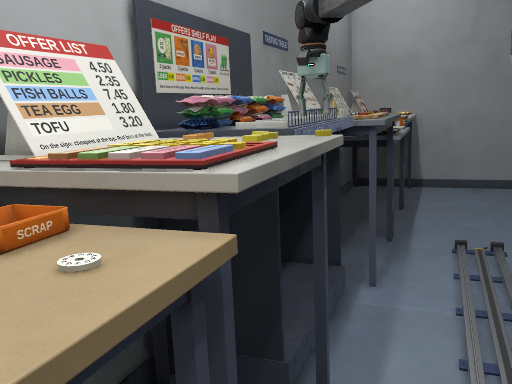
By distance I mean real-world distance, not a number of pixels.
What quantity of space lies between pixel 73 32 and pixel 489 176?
4.542 m

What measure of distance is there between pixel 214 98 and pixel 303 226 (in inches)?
43.19

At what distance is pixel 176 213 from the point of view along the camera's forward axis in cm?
69.4

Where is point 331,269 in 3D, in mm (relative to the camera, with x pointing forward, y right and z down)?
(2307, 372, 382)

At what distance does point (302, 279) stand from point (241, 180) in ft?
5.375

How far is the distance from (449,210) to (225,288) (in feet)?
11.928

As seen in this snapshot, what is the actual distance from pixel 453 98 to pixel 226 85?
346.5cm

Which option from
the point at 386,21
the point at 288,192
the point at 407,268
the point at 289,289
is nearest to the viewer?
the point at 289,289

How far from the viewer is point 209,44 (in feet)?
6.268

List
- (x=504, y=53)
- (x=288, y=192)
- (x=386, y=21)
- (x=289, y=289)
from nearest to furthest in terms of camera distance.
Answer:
(x=289, y=289) → (x=288, y=192) → (x=504, y=53) → (x=386, y=21)

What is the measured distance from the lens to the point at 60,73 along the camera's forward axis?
106.5 cm

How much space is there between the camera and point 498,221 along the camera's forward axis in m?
3.511

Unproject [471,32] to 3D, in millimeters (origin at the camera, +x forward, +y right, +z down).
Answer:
(4590, 2113, -1564)

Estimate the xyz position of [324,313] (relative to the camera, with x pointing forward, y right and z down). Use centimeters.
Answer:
(132.7, 19.4, 34.4)

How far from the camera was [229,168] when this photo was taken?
0.663 meters

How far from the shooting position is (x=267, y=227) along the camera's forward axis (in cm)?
142.9

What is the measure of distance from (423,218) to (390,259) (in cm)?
107.8

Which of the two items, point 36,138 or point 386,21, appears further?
point 386,21

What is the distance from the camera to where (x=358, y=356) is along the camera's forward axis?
1.732 m

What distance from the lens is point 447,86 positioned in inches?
187.23

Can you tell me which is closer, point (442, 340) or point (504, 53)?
point (442, 340)

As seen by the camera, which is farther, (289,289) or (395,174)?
(395,174)

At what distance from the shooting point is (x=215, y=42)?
1960mm
